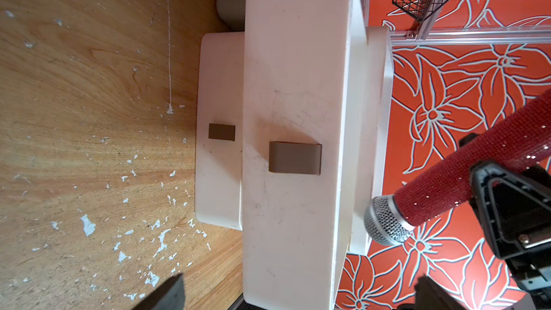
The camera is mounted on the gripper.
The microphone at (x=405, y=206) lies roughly 18 centimeters from the fingertips.
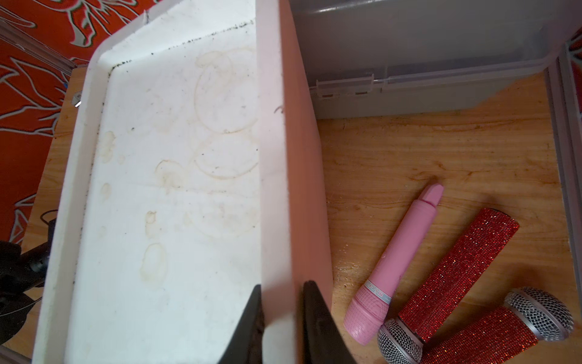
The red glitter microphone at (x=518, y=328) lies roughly 32 centimeters from the fingertips.
